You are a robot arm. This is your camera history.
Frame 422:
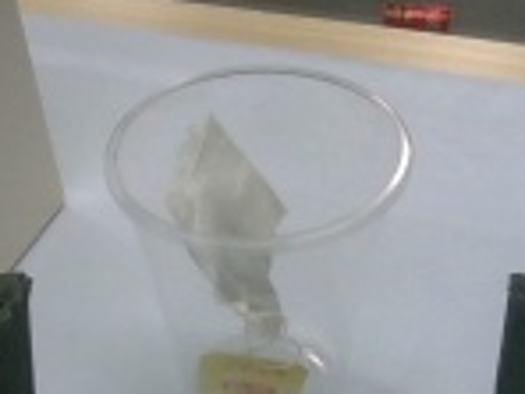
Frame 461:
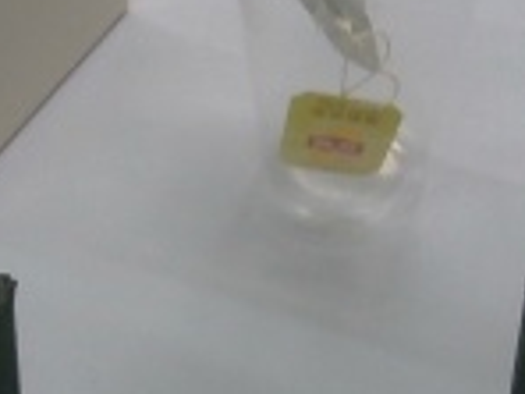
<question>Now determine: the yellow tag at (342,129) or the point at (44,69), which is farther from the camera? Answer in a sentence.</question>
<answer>Of the yellow tag at (342,129) and the point at (44,69), the camera is farther from the point at (44,69).</answer>
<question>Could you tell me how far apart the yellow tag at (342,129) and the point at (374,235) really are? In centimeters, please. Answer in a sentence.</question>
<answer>Between the yellow tag at (342,129) and the point at (374,235), the distance is 3.8 cm.</answer>
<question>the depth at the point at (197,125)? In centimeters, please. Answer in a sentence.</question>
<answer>The point at (197,125) appears at a camera distance of 25.9 cm.</answer>
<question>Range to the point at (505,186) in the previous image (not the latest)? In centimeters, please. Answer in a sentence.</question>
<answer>The range from the camera to the point at (505,186) in the previous image (not the latest) is 31.6 cm.</answer>
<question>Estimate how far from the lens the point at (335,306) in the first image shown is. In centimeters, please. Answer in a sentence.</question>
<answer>The distance between the lens and the point at (335,306) in the first image shown is 18.5 cm.</answer>
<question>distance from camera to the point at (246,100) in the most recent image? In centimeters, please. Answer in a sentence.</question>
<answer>The point at (246,100) in the most recent image appears at a camera distance of 26.9 cm.</answer>
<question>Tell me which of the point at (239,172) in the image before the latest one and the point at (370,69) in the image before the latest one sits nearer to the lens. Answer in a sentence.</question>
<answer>Looking at the point at (239,172) in the image before the latest one and the point at (370,69) in the image before the latest one, what sits nearer the lens is the point at (239,172) in the image before the latest one.</answer>
